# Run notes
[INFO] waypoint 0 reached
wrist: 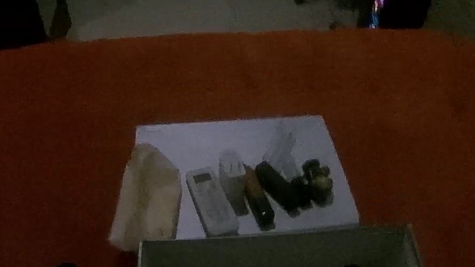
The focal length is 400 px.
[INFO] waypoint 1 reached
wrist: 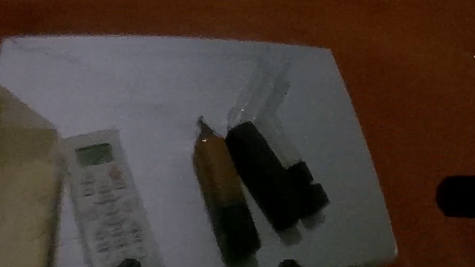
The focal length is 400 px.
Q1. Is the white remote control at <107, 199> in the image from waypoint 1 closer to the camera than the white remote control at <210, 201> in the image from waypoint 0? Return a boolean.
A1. True

